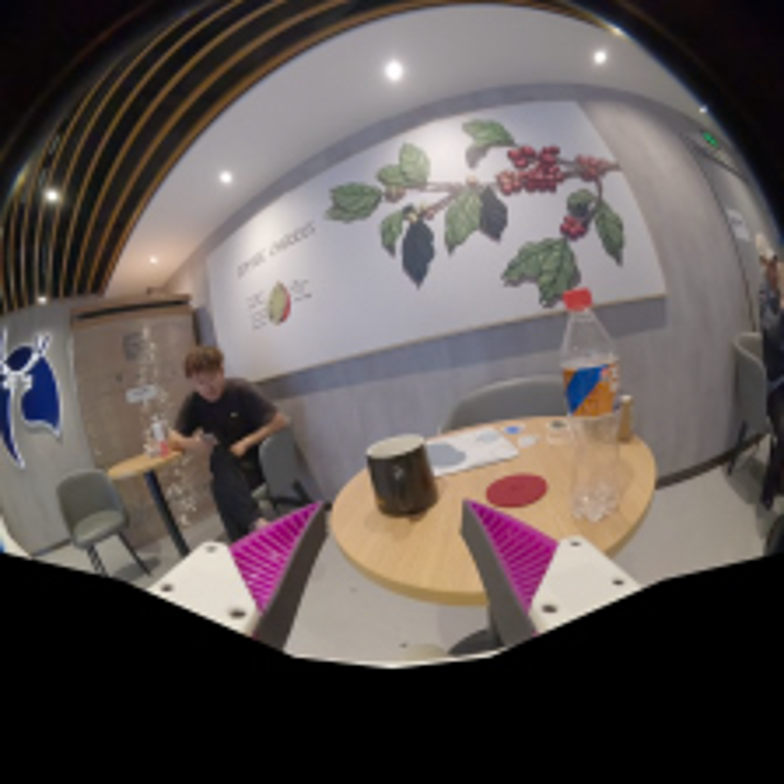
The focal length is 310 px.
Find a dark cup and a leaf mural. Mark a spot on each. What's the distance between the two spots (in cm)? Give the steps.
Dark cup: pixel (400, 474), depth ≈ 39.7 cm
Leaf mural: pixel (474, 204), depth ≈ 123.5 cm
Gap across the image ≈ 107.2 cm
Depth gap = 123.5 - 39.7 = 83.8 cm
Straight-line distance = √(gap across the image² + depth gap²) = √(107.2² + 83.8²) = 136.1 cm
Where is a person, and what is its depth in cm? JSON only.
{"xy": [232, 435], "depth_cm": 158.4}
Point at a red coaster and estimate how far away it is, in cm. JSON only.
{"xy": [516, 488], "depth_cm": 40.0}
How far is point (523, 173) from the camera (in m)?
1.08
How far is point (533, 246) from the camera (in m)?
1.18
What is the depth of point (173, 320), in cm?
219.6
